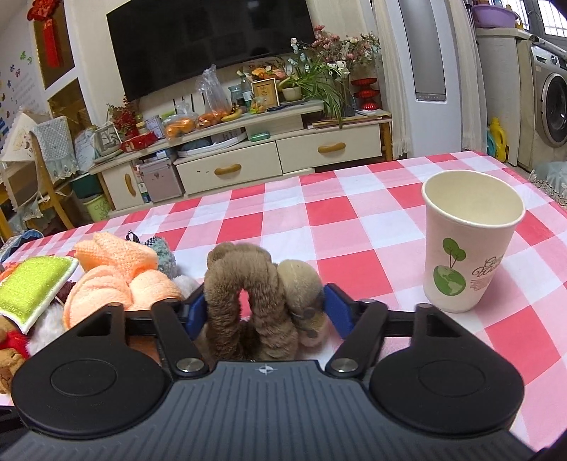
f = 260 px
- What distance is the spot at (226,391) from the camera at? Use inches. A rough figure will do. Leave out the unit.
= 2
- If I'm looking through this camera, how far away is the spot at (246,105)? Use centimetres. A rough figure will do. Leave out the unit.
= 131
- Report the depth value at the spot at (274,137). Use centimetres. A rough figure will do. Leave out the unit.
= 124
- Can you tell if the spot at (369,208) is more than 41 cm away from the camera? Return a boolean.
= false
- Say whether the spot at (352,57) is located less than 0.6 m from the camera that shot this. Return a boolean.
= false
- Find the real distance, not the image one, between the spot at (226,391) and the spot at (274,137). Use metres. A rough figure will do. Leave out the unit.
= 1.27
